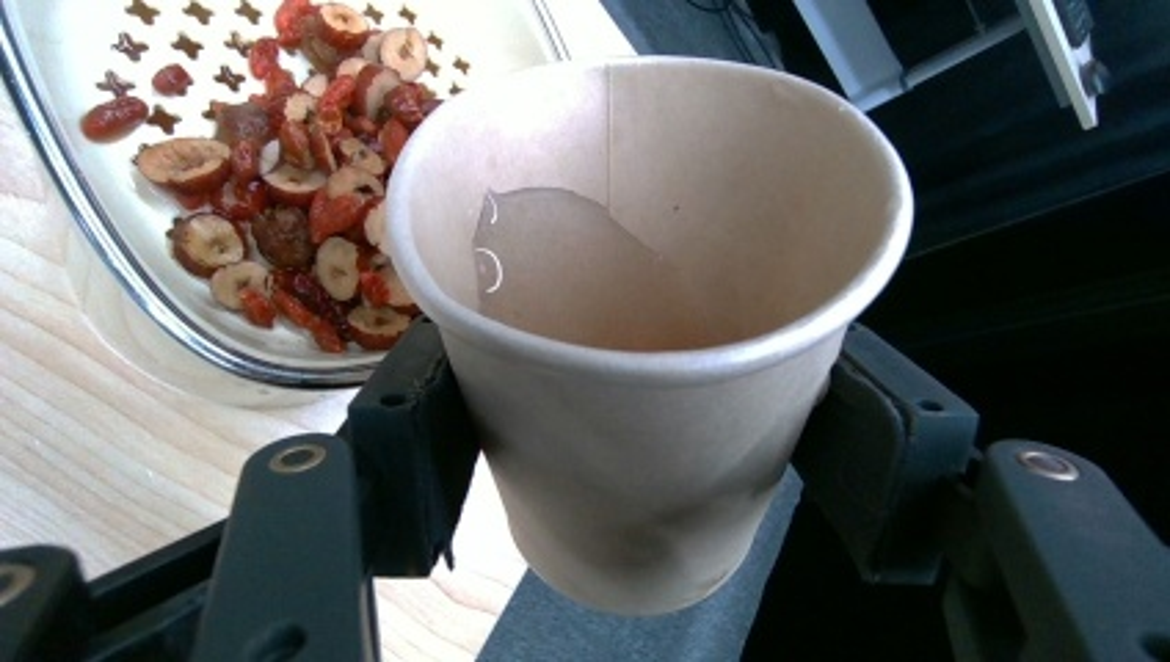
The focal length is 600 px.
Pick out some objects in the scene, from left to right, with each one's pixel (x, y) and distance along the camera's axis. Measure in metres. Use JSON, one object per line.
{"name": "clear glass bowl", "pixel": [59, 59], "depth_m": 0.131}
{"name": "dried red date slice", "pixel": [175, 164], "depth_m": 0.139}
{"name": "dried red date slice", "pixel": [205, 244], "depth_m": 0.140}
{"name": "dried red date slice", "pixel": [227, 282], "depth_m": 0.139}
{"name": "dried red date slice", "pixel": [291, 186], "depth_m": 0.145}
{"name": "dried red date slice", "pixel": [335, 268], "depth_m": 0.146}
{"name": "dried red date slice", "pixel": [371, 326], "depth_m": 0.151}
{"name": "dried red date slice", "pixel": [404, 53], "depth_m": 0.176}

